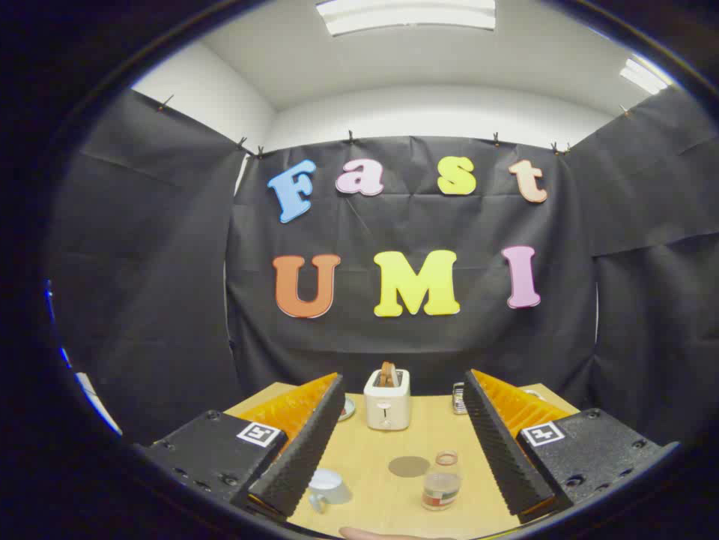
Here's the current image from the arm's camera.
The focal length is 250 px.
Prompt: Given 60 centimeters, is point (x=572, y=143) nearer the camera than that? (yes/no)
Response: no

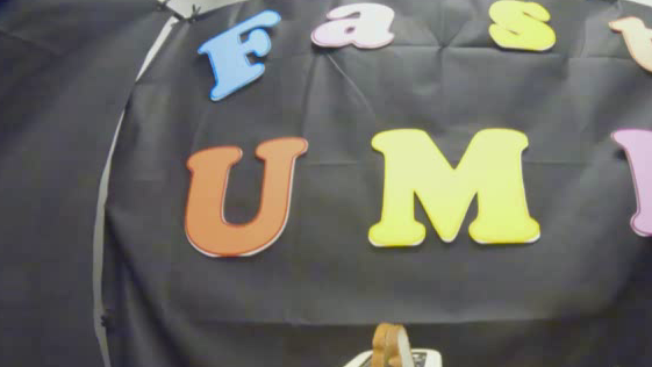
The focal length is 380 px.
Prompt: Given 160 centimeters, is point (x=352, y=215) nearer the camera than that? (yes/no)
Response: yes

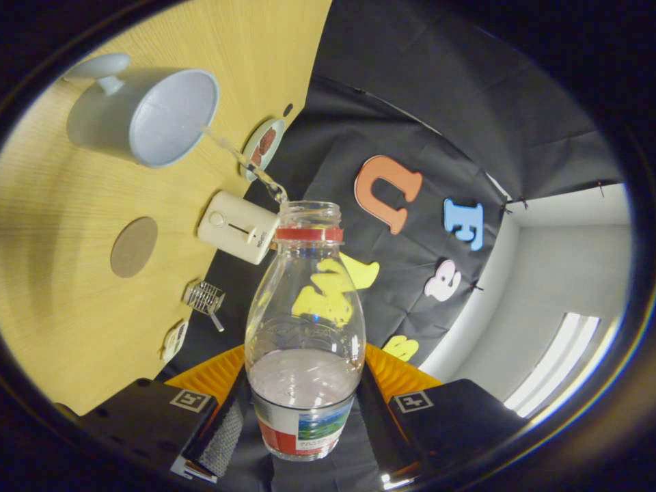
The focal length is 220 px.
Prompt: Given 30 centimeters, is the small packet at (x=174, y=339) nearer the camera than that? (yes/no)
Response: no

